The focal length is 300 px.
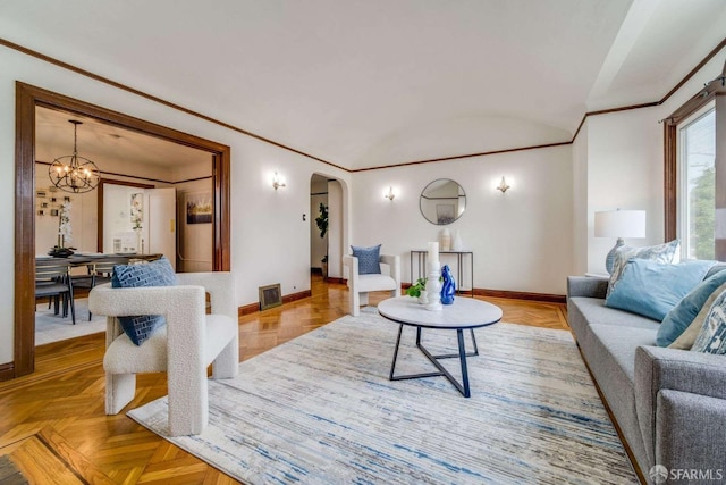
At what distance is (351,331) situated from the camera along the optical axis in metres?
3.14

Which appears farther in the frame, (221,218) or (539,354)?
(221,218)

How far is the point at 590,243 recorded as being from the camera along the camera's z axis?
3584mm

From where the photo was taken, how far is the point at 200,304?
1.48 m

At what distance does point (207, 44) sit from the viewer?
102 inches

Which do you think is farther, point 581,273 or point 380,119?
point 380,119

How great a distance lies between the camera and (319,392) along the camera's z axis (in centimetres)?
192

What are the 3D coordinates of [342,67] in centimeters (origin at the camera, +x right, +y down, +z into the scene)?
(-22, -183, 317)

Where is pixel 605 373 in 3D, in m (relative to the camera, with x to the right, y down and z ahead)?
(1.25, 0.67, 1.57)

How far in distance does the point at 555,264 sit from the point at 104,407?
5.21 metres

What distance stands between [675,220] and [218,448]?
433cm

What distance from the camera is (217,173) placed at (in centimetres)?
366

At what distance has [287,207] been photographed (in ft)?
15.3

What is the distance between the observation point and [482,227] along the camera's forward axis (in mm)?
4961

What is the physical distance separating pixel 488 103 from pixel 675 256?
9.58 ft

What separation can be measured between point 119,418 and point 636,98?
17.3ft

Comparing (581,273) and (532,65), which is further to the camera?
(581,273)

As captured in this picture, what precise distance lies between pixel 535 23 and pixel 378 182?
3.61m

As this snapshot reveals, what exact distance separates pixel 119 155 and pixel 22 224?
162 inches

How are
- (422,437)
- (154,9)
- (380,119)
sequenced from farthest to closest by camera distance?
(380,119), (154,9), (422,437)

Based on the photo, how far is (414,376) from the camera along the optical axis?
2080 mm

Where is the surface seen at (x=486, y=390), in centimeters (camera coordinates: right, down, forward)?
(78, 94, 193)

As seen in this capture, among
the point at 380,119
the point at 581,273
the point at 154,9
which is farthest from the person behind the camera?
the point at 380,119
